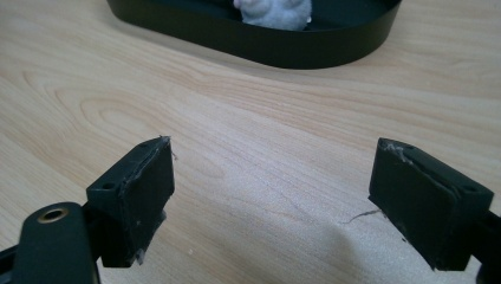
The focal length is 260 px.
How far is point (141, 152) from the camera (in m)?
0.082
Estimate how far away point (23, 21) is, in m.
0.270
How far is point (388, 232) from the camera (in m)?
0.115
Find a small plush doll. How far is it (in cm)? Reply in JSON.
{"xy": [275, 14], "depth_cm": 17.6}
